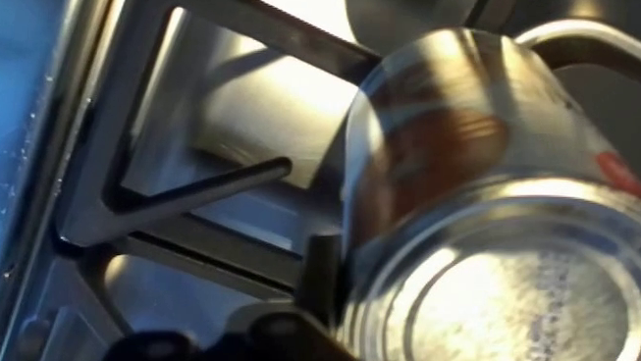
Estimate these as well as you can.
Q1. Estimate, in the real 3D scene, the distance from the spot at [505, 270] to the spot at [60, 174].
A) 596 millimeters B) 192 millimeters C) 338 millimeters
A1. B)

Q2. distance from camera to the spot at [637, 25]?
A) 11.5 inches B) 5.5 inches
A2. A)

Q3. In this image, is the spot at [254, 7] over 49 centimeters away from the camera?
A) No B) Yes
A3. A)

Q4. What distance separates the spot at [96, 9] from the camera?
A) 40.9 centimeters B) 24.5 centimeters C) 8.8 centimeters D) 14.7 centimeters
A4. B)

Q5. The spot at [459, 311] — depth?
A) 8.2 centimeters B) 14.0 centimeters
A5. B)

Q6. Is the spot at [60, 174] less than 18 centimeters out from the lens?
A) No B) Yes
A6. A)

